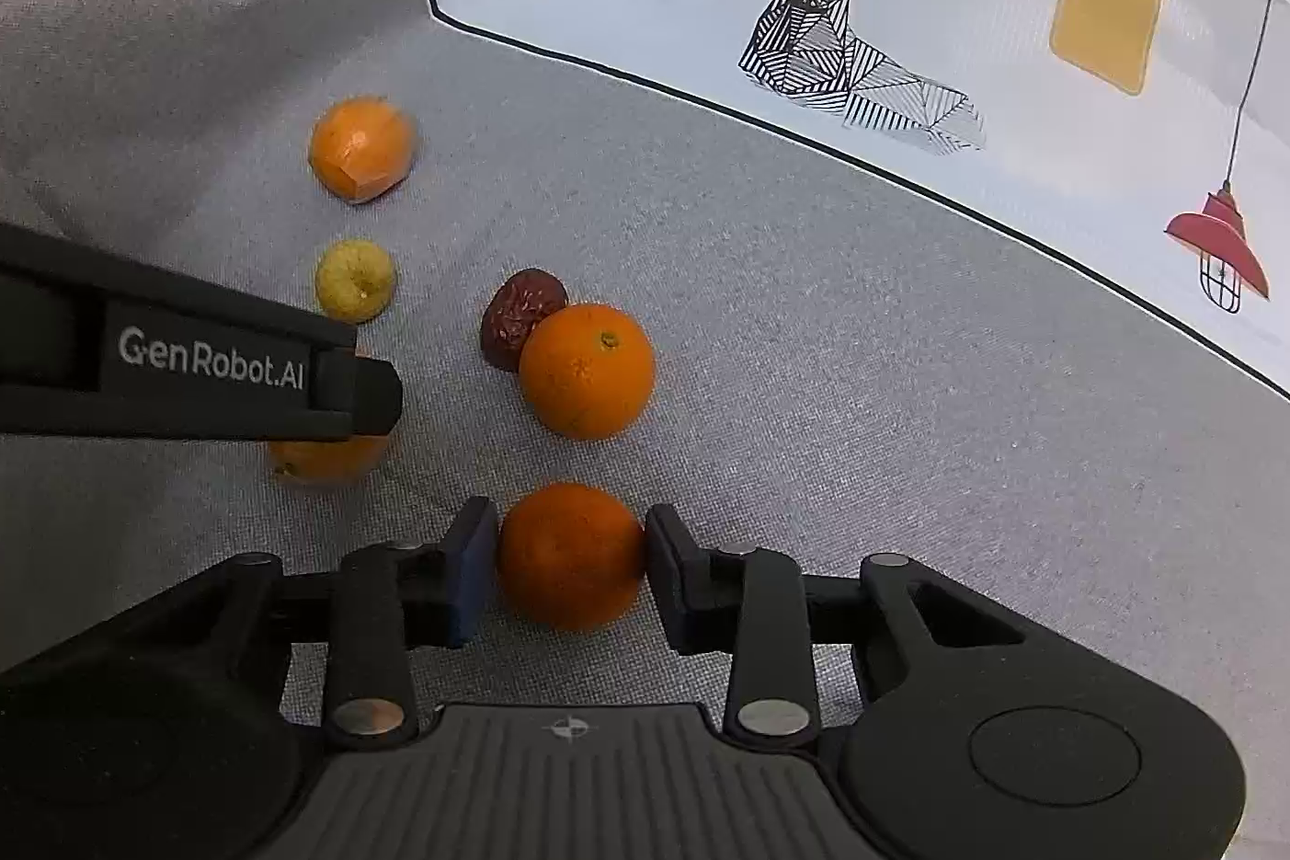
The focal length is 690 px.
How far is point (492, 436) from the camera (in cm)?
19.9
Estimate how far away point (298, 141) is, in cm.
26.8
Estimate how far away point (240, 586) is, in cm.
8.0
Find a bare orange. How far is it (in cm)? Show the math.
Location: (570, 555)
Edges: (570, 482), (570, 632)
Span in pixels = 632 − 482 = 150 px
True span ≈ 3.1 cm
Distance from the camera = focal length × true span ÷ span in pixels = 690 × 3.1 ÷ 150 = 14.3 cm
